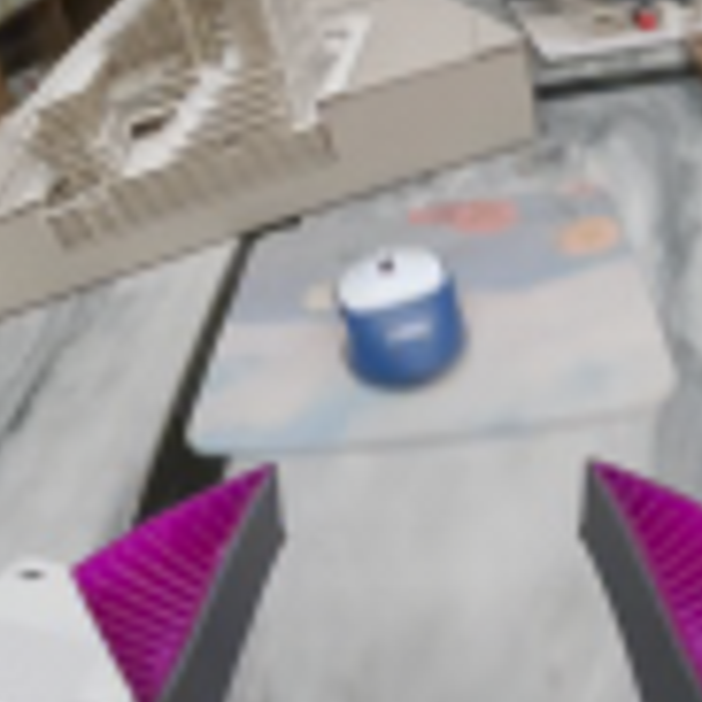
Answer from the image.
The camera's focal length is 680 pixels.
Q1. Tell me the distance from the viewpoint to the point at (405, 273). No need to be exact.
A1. 0.36 metres from the camera.

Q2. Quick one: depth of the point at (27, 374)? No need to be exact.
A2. The depth is 0.46 metres.

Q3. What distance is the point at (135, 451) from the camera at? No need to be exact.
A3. The point at (135, 451) sits about 0.37 metres away.

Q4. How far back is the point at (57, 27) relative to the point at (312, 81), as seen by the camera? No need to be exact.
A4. 1.71 metres, approximately.

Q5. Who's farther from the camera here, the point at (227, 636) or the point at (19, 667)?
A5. It's the point at (227, 636).

